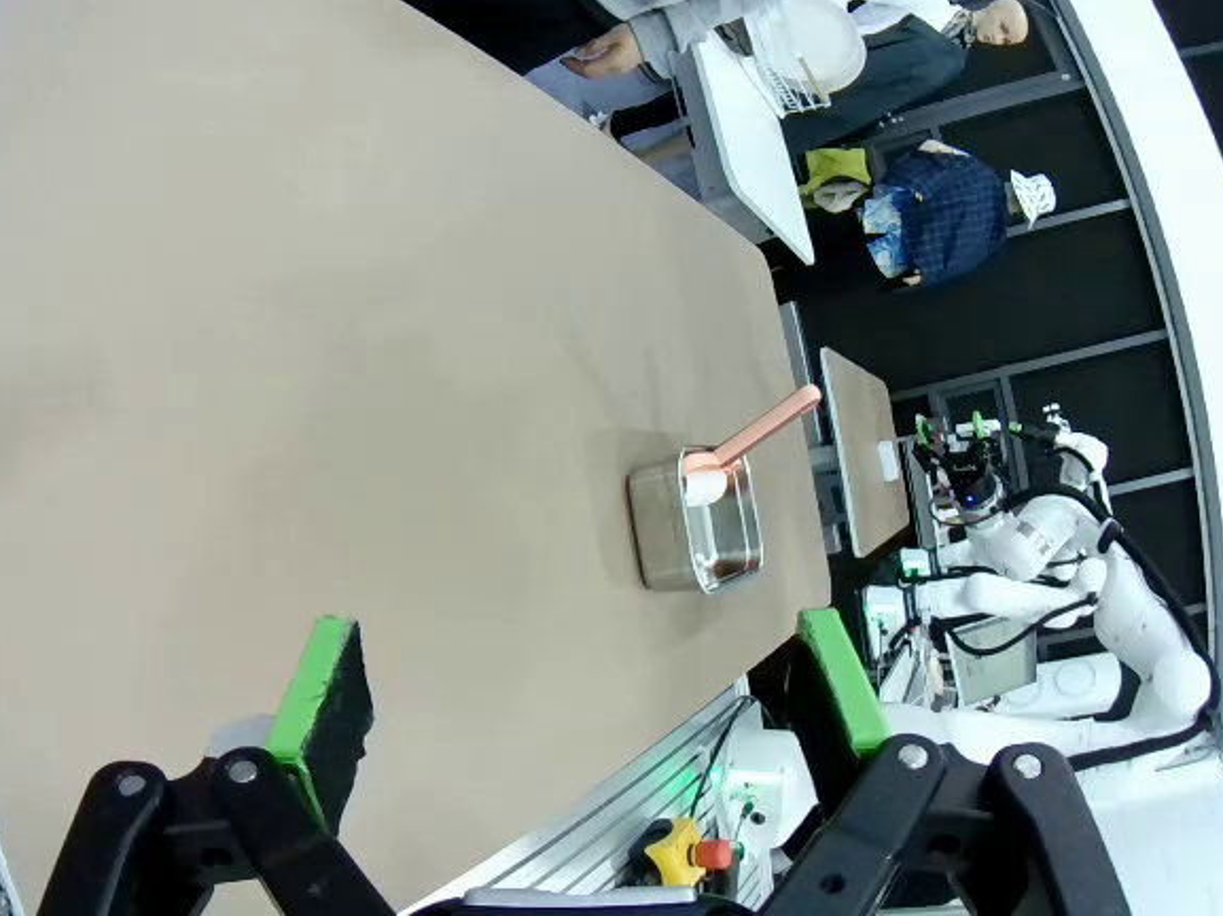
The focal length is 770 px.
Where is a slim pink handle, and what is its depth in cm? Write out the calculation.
Pixel: (804, 401)
Edge pixels: (716, 459), (818, 390)
Apparent size = √((818 − 716)² + (459 − 390)²) = 123 px
Real size ≈ 11.0 cm
Depth = focal length × real size ÷ apparent size = 770 × 11.0 ÷ 123 = 68.9 cm
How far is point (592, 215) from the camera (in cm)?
71.2
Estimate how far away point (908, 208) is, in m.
2.879
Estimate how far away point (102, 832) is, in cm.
7.6
